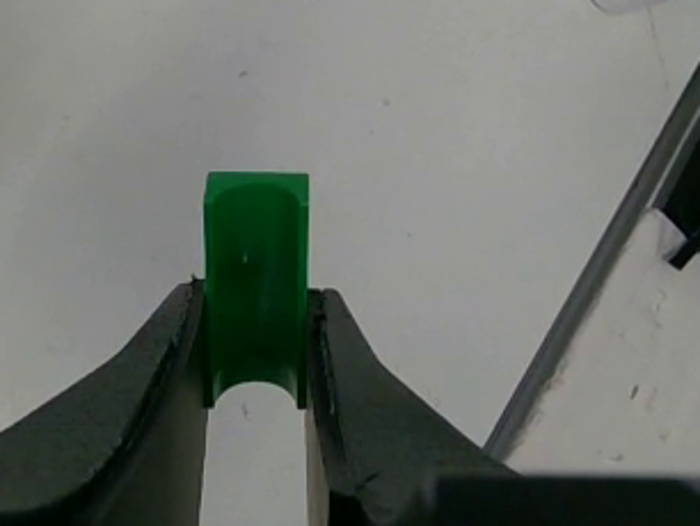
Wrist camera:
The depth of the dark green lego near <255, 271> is 13.9 cm.
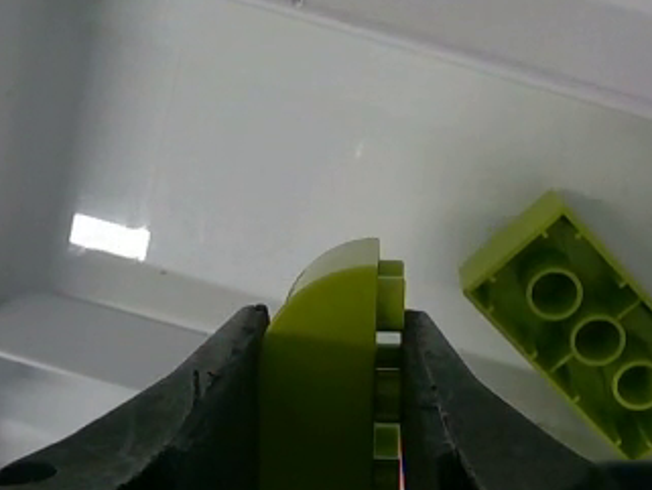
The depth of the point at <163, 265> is 21.9 cm.
